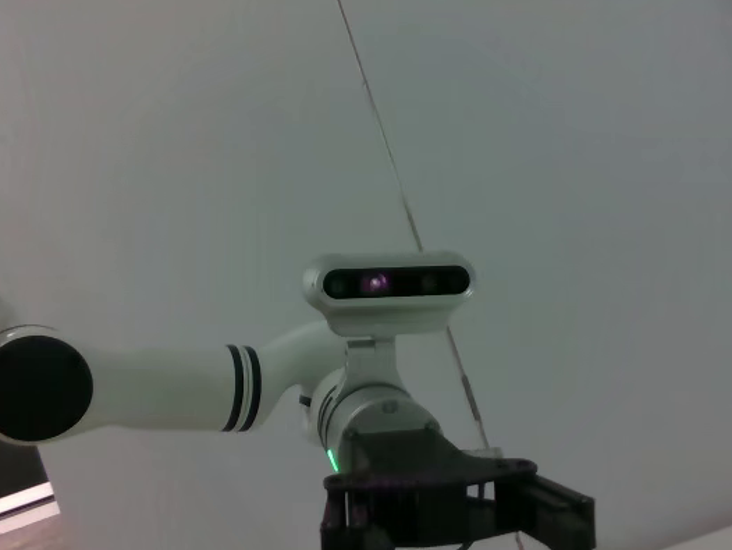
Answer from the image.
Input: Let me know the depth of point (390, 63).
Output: roughly 75.9 cm
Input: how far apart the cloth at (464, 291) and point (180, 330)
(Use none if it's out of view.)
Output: none
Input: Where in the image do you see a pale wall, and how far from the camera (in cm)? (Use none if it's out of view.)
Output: (554, 127), 77.0 cm
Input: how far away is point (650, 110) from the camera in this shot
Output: roughly 77.6 cm
